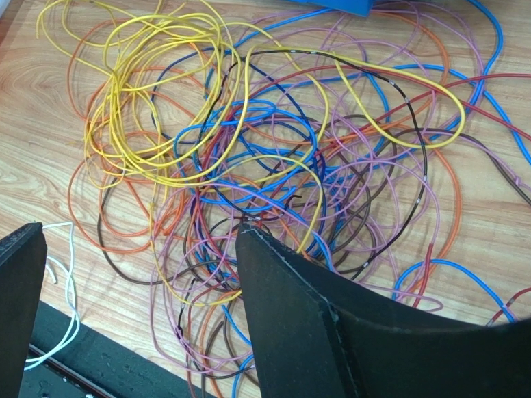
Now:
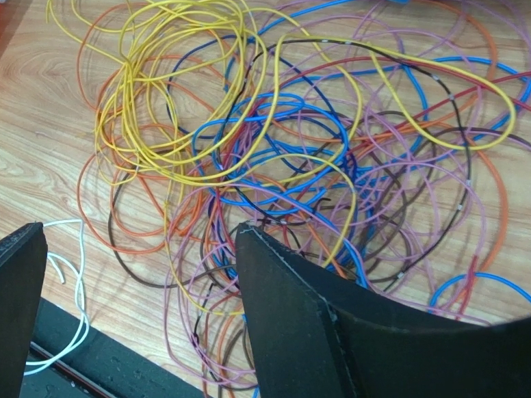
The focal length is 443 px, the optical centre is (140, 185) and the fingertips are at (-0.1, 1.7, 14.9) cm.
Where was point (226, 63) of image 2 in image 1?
[206, 74]
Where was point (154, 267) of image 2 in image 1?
[140, 265]
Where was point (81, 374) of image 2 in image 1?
[72, 370]
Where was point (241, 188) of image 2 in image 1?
[220, 188]
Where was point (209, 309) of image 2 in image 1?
[191, 302]
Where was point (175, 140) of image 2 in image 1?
[158, 145]
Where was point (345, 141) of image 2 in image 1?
[314, 143]
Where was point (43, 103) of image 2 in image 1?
[35, 114]
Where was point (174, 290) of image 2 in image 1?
[160, 286]
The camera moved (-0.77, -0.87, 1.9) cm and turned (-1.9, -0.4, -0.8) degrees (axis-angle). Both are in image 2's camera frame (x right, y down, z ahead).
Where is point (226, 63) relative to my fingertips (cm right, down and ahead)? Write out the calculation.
Match in image 1: (206, 74)
Lens distortion: small
With the camera's turn undone = (206, 74) rotated by (1.9, 0.4, 0.8) degrees = (211, 59)
Shift in x = 211 - 226 = -15 px
Pixels from centre = 211 - 140 = 71 px
Depth = (focal length · move right - pixels from centre · move ahead) / shift = (443 · (-0.77) - 71 · 1.9) / (-15) = (-341.11 - 134.9) / (-15) = -476.01 / (-15) = 31.7 cm
Right of the camera = (x - centre x) · depth / focal length = (226 - 140) · 31.7 / 443 = 6.2 cm
Down from the camera = (y - centre y) · depth / focal length = (63 - 185) · 31.7 / 443 = -8.7 cm
Offset = (right, down, depth) - fingertips = (6.2, -8.7, 31.7) - (-0.1, 1.7, 14.9) = (6.3, -10.4, 16.8) cm
Between the fingers? no
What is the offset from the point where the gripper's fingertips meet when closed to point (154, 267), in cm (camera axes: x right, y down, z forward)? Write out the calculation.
Match in image 1: (140, 265)
Lens distortion: small
With the camera's turn undone = (140, 265) rotated by (1.9, 0.4, 0.8) degrees = (142, 250)
Shift in y = 250 - 267 = -17 px
Pixels from centre = 250 - 185 = 65 px
Depth = (focal length · move down - pixels from centre · move ahead) / shift = (443 · (-0.87) - 65 · 1.9) / (-17) = (-385.41 - 123.5) / (-17) = -508.91 / (-17) = 29.9 cm
Right of the camera = (x - centre x) · depth / focal length = (154 - 140) · 29.9 / 443 = 0.9 cm
Down from the camera = (y - centre y) · depth / focal length = (267 - 185) · 29.9 / 443 = 5.5 cm
Offset = (right, down, depth) - fingertips = (0.9, 5.5, 29.9) - (-0.1, 1.7, 14.9) = (1.0, 3.8, 15.0) cm
Between the fingers? no
